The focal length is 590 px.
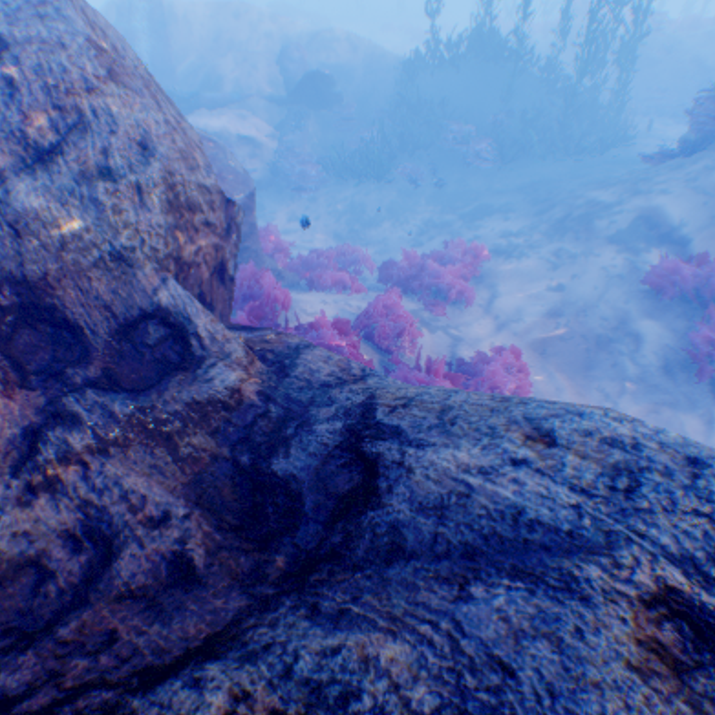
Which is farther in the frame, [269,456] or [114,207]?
[114,207]

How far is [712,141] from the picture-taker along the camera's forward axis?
45.4 feet

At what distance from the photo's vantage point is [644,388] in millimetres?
9665

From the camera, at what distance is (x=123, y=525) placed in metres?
3.54

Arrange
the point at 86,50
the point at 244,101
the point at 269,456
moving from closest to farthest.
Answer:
the point at 269,456 → the point at 86,50 → the point at 244,101

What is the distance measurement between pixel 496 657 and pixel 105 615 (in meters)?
2.11

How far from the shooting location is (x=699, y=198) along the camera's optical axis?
12441 mm

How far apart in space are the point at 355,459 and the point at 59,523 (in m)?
1.83

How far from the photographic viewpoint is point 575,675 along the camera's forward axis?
8.19ft

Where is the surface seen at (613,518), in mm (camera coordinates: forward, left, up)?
(2896, -1279, -806)

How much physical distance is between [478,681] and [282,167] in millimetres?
19714

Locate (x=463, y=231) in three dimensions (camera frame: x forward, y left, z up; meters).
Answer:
(16.48, -2.97, 3.50)

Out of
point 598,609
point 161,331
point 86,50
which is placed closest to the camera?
point 598,609

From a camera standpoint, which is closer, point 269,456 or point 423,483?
point 423,483

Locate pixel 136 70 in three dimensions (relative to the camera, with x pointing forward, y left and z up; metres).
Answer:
(5.91, 2.20, 2.84)

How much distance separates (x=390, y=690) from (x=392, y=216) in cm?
1697

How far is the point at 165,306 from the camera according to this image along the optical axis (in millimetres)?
4475

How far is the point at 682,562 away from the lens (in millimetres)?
2744

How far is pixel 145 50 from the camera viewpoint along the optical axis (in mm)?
23715

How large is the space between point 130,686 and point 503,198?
17.2 metres

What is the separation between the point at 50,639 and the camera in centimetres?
297

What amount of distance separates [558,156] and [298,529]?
1947 cm

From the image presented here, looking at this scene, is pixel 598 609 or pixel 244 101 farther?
pixel 244 101
